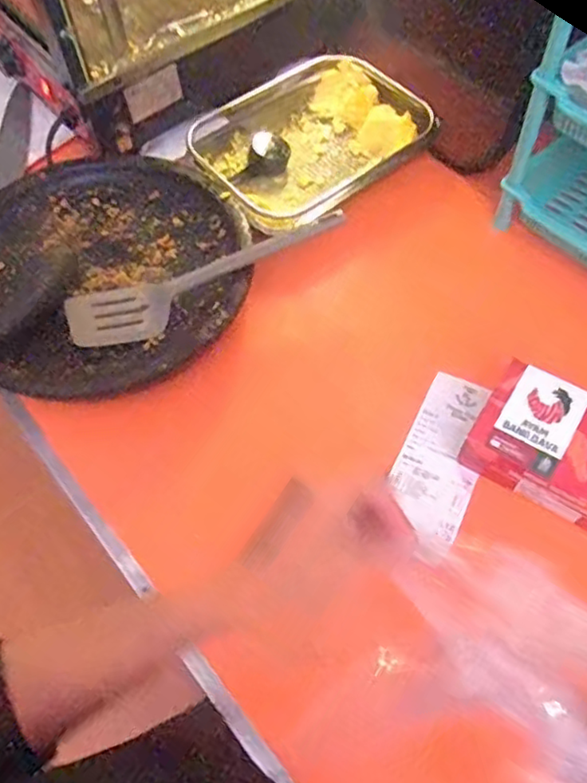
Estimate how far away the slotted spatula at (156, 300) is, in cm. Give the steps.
Edges: (64, 311), (344, 219)
True span ~ 32.2 cm
Apparent span = sqrt((344 - 64)**2 + (311 - 219)**2) = 295 px
Focal length ~ 630 px
Depth = focal length * true span / apparent span = 630 * 32.2 / 295 = 68.8 cm
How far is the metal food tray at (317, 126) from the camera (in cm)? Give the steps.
Edges: (246, 217), (424, 100)
True span ~ 28.6 cm
Apparent span = sqrt((424 - 246)**2 + (217 - 100)**2) = 213 px
Depth = focal length * true span / apparent span = 630 * 28.6 / 213 = 84.6 cm
